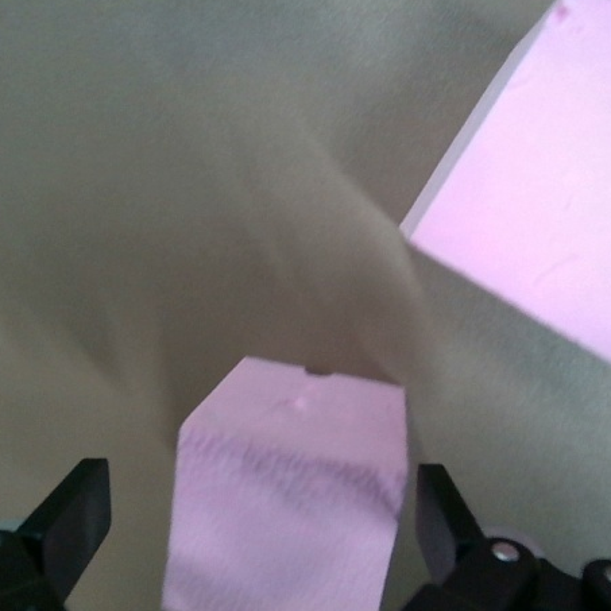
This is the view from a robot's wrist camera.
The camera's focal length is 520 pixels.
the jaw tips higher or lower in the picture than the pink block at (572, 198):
Lower
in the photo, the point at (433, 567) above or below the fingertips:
Below
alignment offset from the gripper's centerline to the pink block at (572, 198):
Right: 2.7 inches / up: 3.4 inches
